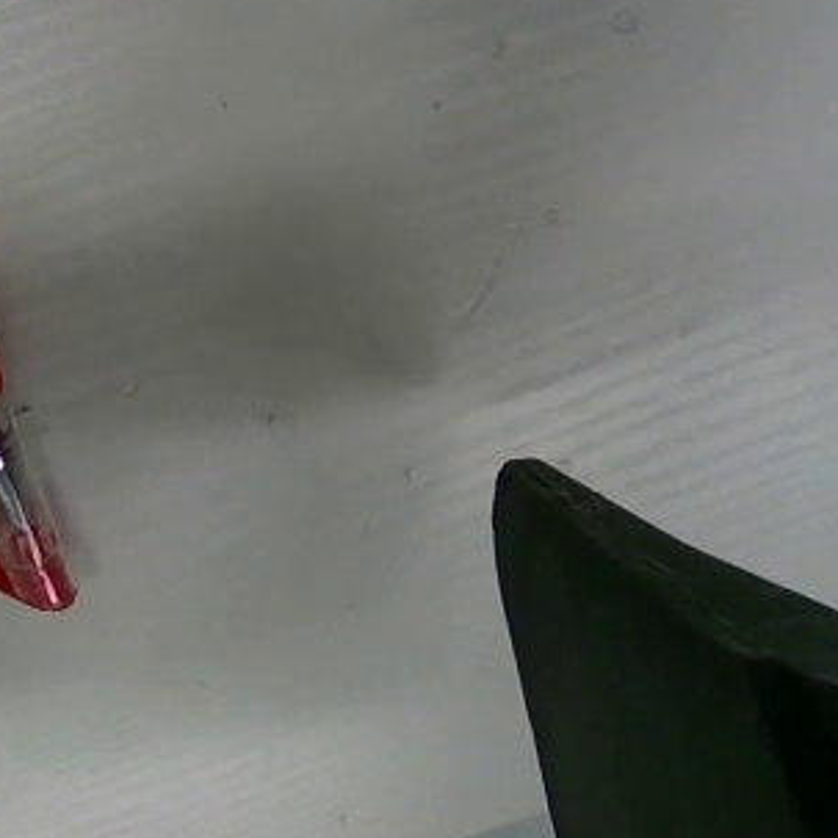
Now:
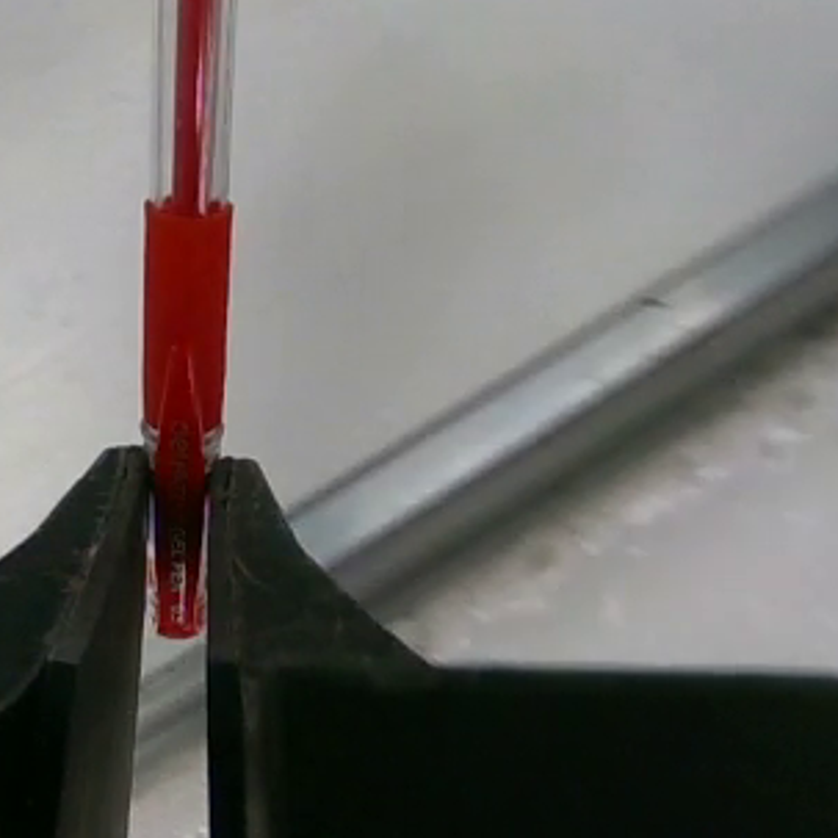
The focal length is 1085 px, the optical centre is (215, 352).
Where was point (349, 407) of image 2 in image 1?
hidden
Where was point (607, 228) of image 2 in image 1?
out of view
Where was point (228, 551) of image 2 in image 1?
on the gripper
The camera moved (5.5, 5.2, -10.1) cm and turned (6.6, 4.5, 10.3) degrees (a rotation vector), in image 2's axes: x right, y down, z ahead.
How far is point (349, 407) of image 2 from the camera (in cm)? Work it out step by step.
Match in image 1: hidden, so can't triangulate
Depth by eye ≈ 29.4 cm
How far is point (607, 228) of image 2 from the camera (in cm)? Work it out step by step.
Match in image 1: out of view, so can't triangulate
Depth by eye ≈ 29.8 cm
